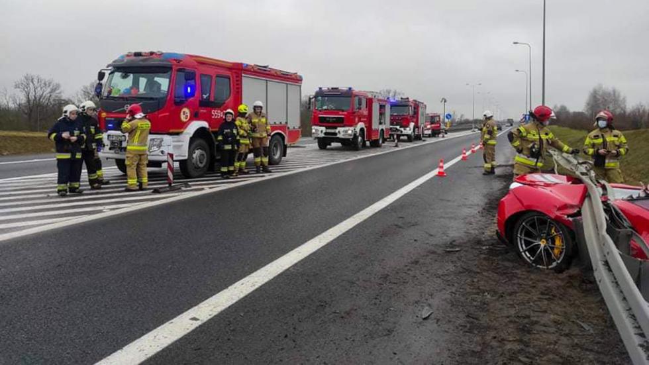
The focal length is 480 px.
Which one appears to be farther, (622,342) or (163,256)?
(163,256)

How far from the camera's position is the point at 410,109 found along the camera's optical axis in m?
34.1

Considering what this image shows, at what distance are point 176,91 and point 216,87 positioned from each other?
154cm

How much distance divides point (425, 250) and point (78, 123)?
296 inches

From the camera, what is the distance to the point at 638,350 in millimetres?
2549

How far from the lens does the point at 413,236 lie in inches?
248

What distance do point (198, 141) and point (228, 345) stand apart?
9406 mm

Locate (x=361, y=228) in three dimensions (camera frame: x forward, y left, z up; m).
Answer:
(6.73, -0.53, -0.64)

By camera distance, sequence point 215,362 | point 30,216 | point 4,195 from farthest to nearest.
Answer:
point 4,195 > point 30,216 > point 215,362

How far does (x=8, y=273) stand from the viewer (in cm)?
460

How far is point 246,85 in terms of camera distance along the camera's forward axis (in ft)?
45.4

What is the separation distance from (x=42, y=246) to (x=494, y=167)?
1199cm

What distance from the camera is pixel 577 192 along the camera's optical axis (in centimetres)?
459

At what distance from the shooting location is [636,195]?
4695 mm

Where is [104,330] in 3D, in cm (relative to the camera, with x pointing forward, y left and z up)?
(339, 156, -105)

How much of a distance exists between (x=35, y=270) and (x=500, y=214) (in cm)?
481

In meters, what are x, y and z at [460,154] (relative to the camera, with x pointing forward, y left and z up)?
(22.34, -6.37, 1.30)

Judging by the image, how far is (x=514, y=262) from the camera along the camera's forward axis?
502cm

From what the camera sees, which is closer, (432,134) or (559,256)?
(559,256)

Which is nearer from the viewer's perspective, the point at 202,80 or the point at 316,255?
the point at 316,255

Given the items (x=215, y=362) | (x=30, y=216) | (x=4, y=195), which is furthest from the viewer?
(x=4, y=195)

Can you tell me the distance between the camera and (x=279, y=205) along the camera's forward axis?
8.41m

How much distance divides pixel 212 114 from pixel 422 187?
569cm
